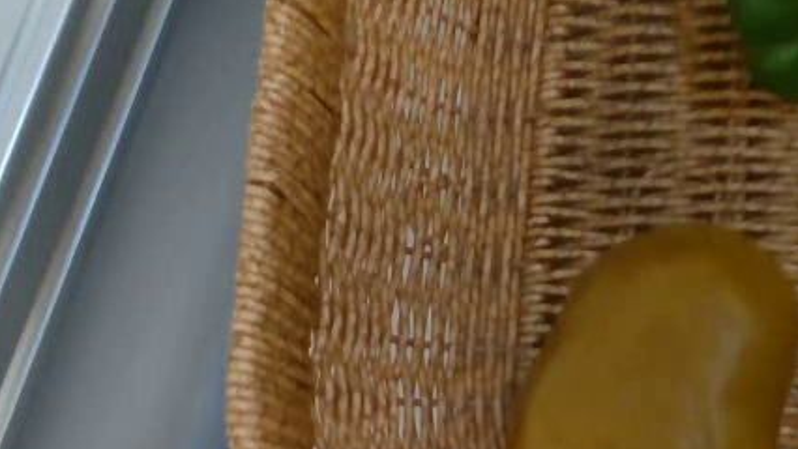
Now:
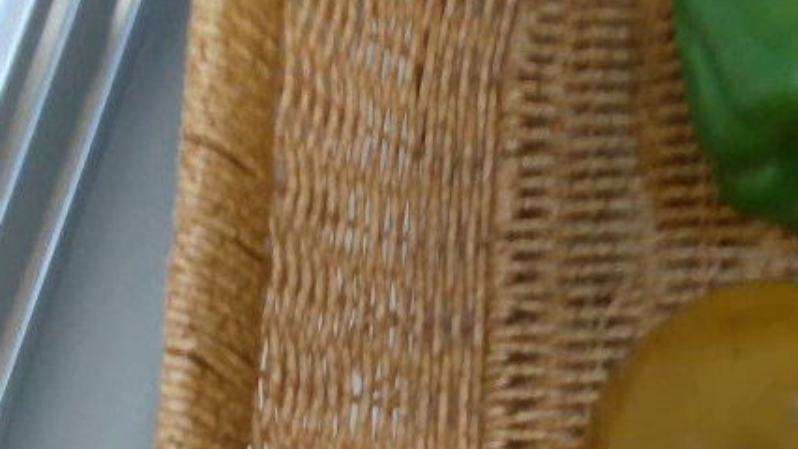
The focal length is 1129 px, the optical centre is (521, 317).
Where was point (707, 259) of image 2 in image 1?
[734, 136]
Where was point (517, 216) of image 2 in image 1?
[561, 95]
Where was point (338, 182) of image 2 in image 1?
[400, 53]
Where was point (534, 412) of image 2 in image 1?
[570, 270]
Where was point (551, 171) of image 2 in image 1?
[594, 55]
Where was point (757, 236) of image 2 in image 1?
[782, 117]
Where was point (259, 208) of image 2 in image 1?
[332, 66]
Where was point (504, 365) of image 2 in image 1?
[544, 228]
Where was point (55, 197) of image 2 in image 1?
[127, 84]
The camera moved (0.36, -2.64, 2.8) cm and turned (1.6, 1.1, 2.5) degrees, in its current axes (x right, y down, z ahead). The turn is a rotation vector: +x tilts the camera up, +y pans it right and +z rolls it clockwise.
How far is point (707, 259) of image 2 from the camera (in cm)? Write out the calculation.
Same point in image 1: (734, 136)
Lens distortion: small
With the camera's turn undone = (734, 136) rotated by (-1.6, -1.1, -2.5) degrees = (703, 160)
Disparity in y = 160 - 259 = -99 px
Pixels from centre = 160 - 317 = -157 px
Depth = (focal length * move down - pixels from centre * move ahead) / disparity = (1129 * (-2.64) - (-157) * 2.8) / (-99) = (-2980.56 - (-439.6)) / (-99) = -2540.96 / (-99) = 25.7 cm
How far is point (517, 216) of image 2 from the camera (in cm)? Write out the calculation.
Same point in image 1: (561, 95)
Lens distortion: small
With the camera's turn undone = (561, 95) rotated by (-1.6, -1.1, -2.5) degrees = (530, 127)
Disparity in y = 127 - 216 = -89 px
Pixels from centre = 127 - 317 = -190 px
Depth = (focal length * move down - pixels from centre * move ahead) / disparity = (1129 * (-2.64) - (-190) * 2.8) / (-89) = (-2980.56 - (-532)) / (-89) = -2448.56 / (-89) = 27.5 cm
